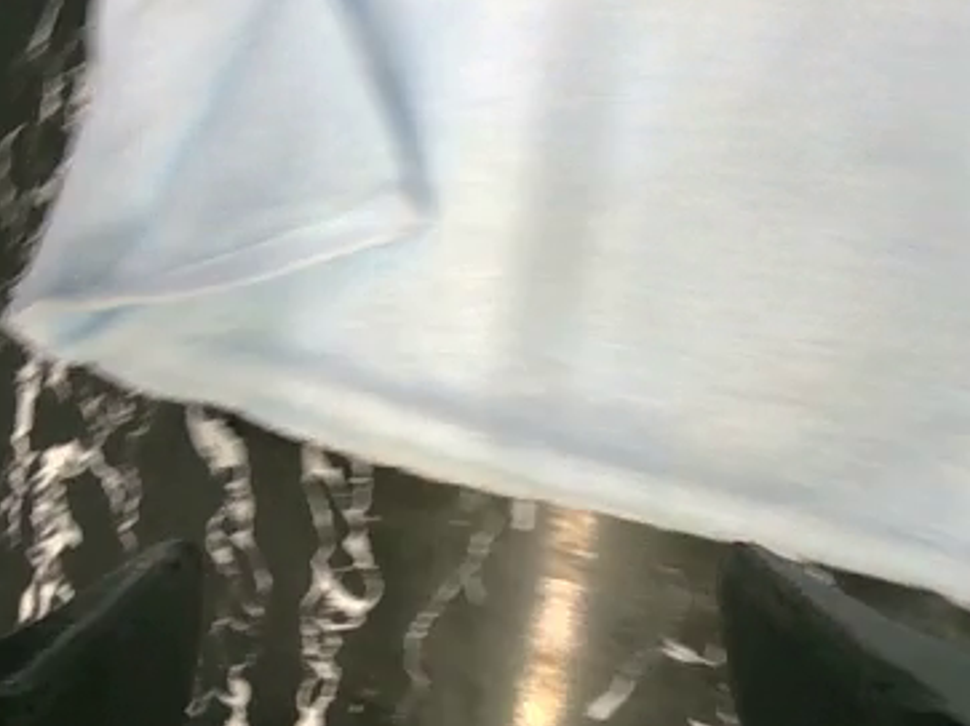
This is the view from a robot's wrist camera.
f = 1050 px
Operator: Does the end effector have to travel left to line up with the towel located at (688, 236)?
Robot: Nope.
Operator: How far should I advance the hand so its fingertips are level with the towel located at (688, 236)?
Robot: 17cm.
